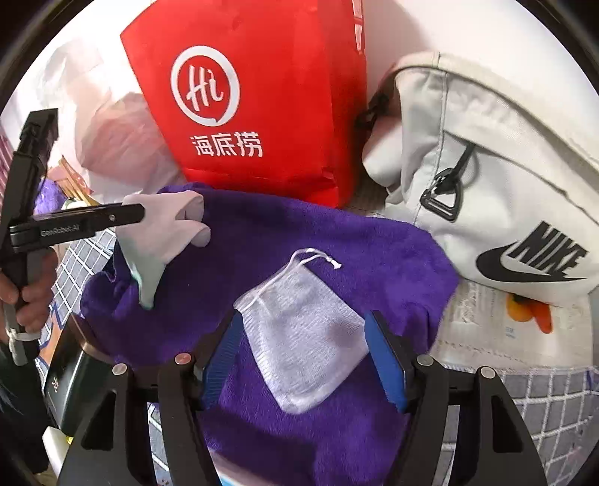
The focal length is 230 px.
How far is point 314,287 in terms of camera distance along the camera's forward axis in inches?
7.49

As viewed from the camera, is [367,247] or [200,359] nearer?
[200,359]

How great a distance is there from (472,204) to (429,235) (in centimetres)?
4.5

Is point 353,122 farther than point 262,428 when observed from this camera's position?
Yes

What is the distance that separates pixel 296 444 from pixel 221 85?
28.0 cm

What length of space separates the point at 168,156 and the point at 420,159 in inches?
12.68

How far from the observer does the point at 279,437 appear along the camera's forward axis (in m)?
0.124

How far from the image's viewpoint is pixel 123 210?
15.6 cm

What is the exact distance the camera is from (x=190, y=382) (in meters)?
0.063

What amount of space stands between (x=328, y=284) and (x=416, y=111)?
0.513 ft

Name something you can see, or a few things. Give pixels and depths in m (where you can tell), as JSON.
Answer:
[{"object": "purple towel", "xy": [262, 246], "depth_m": 0.227}, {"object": "white sling bag", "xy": [505, 168]}, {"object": "red paper bag", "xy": [262, 93], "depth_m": 0.142}, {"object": "white mesh pouch", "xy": [300, 329]}, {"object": "checked sheet", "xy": [554, 403]}]

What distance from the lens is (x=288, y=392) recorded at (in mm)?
143

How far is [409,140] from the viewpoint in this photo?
0.494ft

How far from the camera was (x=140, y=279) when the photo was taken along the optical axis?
187 millimetres

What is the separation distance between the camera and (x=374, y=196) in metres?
0.253

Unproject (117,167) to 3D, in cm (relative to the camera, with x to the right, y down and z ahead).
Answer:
(-25.7, -12.0, 22.2)

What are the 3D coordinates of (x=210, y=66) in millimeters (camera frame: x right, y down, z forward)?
(-76, -153, 129)
